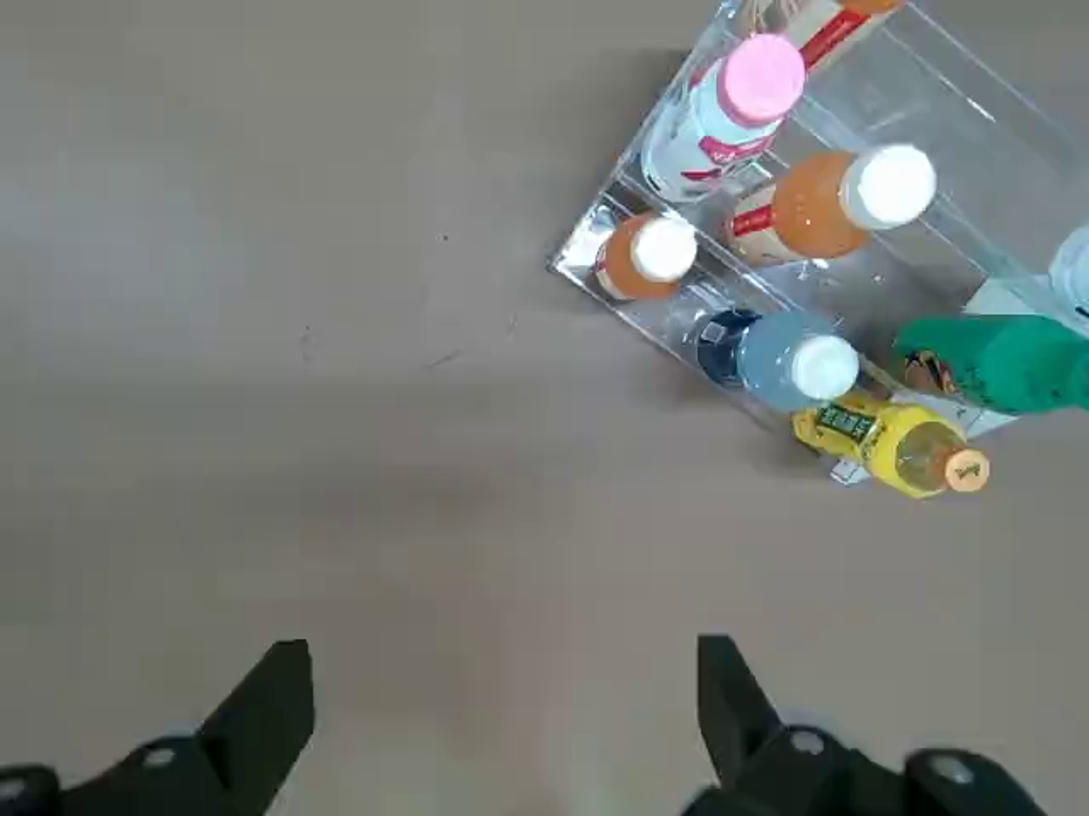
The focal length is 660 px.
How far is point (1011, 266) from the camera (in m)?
0.431
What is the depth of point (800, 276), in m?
0.556
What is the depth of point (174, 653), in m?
0.667
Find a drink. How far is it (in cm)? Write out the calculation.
Position in the image: (822, 211)
Opposite edges: (808, 158), (853, 249)
Span in pixels = √((853 - 808)² + (249 - 158)²) = 102 px
Actual span ≈ 5.9 cm
Depth = focal length × actual span / span in pixels = 660 × 5.9 / 102 = 38.2 cm
